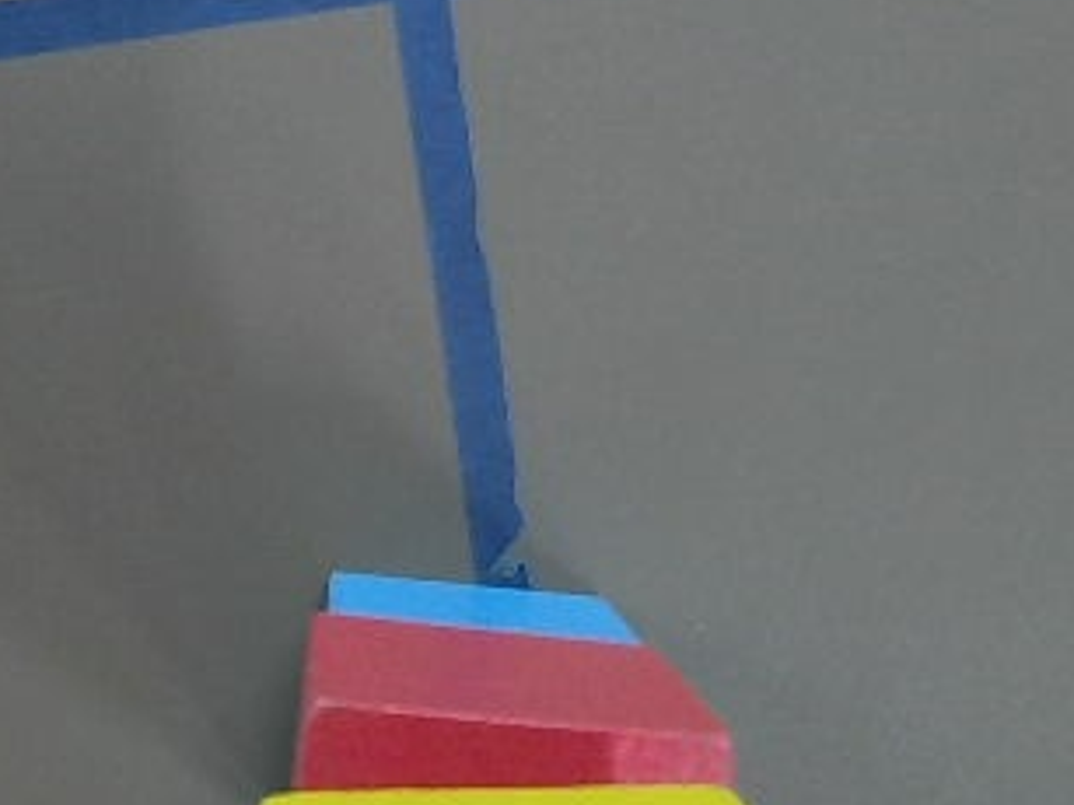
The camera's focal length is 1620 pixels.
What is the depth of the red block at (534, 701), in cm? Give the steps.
Physical span ≈ 5.2 cm
Opposite edges: (306, 701), (701, 701)
Span in the image = 701 − 306 = 395 px
Depth = focal length × physical span ÷ span in the image = 1620 × 5.2 ÷ 395 = 21.3 cm
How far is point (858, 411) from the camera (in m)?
0.289
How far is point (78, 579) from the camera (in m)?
0.282
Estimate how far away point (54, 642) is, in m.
0.282
